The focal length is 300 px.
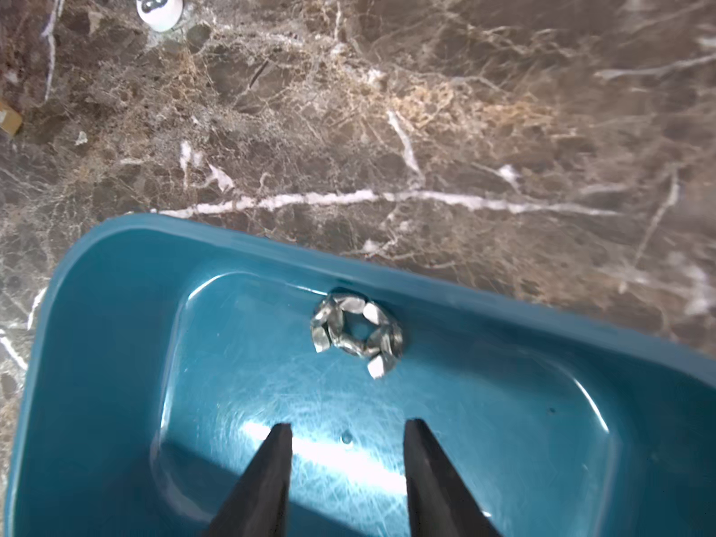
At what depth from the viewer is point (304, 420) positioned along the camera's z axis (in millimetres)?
157

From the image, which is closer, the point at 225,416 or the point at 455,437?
the point at 455,437

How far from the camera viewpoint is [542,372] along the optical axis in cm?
13.9

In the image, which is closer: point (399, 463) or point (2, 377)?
point (399, 463)

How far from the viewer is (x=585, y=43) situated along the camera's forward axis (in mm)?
142

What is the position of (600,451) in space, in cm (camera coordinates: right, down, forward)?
(10.2, 7.2, 13.3)

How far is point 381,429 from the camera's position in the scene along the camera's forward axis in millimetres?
150

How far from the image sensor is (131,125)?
18.6 cm

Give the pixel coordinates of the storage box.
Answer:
(240, 247)

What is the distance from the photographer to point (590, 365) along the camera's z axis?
0.13 metres

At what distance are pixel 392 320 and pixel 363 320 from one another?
0.60 inches

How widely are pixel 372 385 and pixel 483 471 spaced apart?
0.06 meters

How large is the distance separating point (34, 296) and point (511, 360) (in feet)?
0.99

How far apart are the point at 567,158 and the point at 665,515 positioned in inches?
5.14

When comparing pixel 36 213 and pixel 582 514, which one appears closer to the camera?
pixel 582 514

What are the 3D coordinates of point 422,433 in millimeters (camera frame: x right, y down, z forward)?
(18, 43, 86)

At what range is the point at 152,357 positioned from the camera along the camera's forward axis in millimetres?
157

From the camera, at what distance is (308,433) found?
156 millimetres
